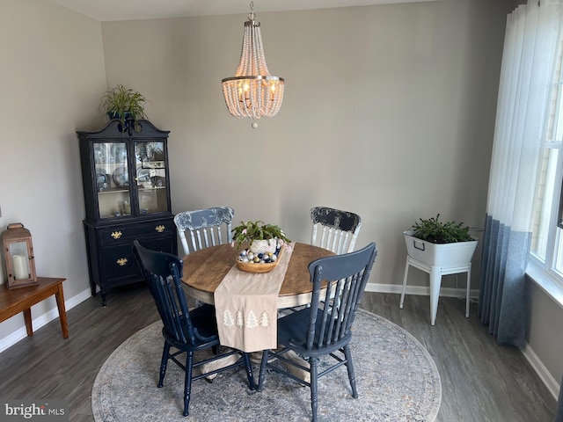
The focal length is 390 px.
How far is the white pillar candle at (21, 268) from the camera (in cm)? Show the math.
Opposite edges: (18, 254), (22, 280)
Actual size: about 18.9 cm
Size in the image = sqrt((22 - 18)^2 + (280 - 254)^2) = 26 px
Distance from the camera = focal length * actual size / size in the image = 390 * 18.9 / 26 = 283.5 cm
